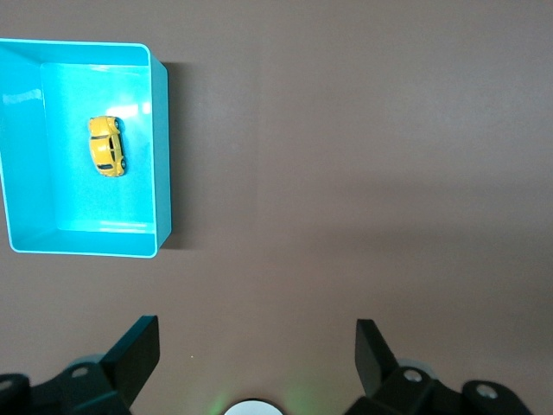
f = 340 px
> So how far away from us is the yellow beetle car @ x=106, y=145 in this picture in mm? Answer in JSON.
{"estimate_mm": 564}
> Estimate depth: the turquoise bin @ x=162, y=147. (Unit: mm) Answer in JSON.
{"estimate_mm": 556}
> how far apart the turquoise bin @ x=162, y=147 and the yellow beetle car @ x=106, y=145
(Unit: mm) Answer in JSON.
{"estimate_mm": 98}
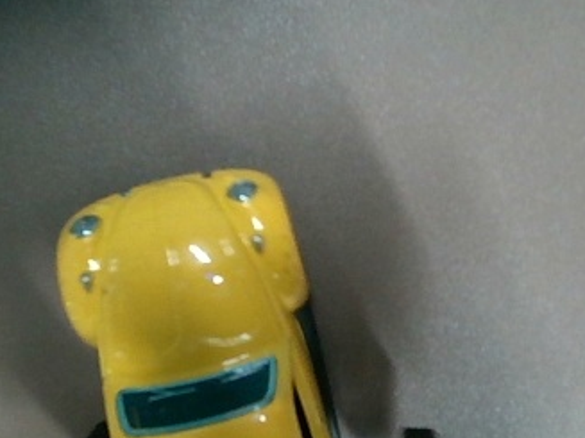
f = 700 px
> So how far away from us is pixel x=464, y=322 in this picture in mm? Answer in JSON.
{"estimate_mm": 158}
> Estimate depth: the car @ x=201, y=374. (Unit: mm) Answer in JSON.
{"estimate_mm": 128}
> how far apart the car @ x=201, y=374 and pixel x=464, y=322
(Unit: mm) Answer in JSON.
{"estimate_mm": 64}
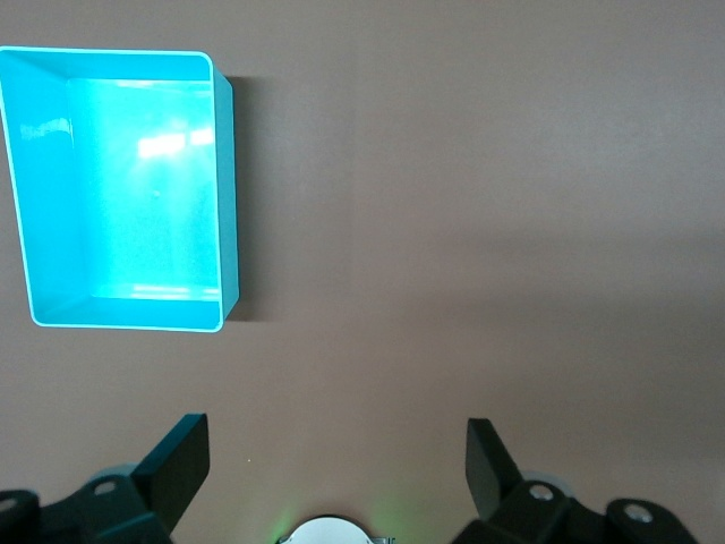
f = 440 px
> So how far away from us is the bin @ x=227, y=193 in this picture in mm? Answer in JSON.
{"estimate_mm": 541}
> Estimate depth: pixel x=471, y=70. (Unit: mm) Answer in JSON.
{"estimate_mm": 565}
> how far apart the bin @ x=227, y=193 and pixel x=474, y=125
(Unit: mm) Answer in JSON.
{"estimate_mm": 331}
